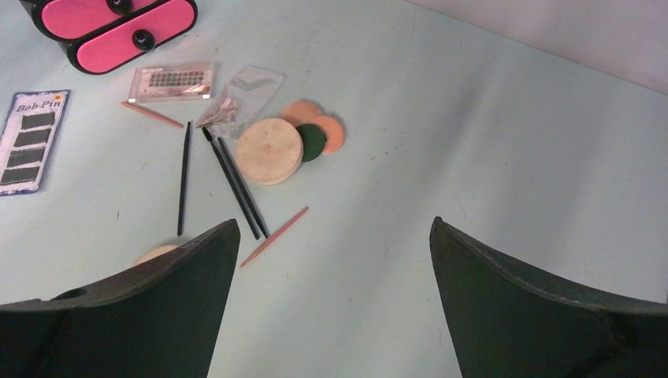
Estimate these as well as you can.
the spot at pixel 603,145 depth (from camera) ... 0.459 m
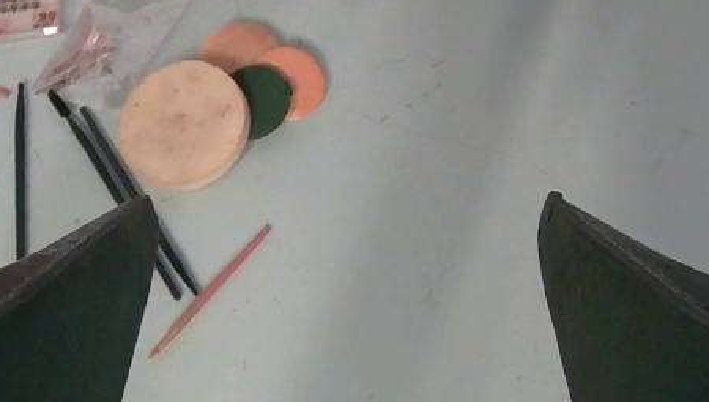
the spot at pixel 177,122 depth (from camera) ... 0.447 m
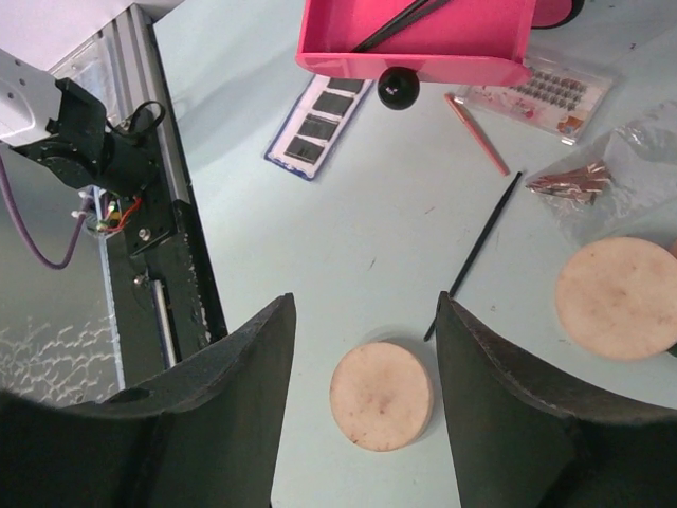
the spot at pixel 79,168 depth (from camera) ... 0.485 m
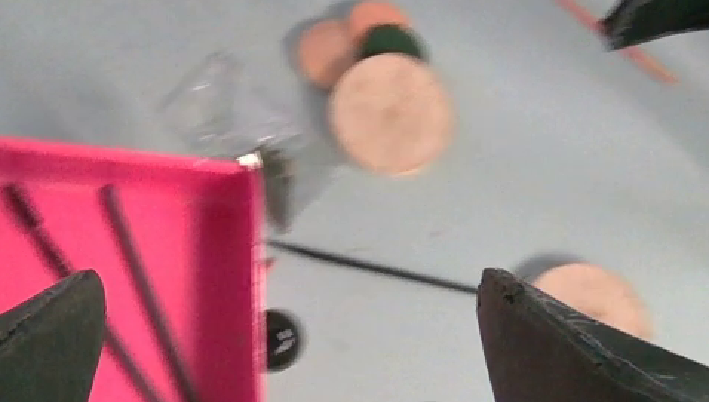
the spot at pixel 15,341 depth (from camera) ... 0.097 m
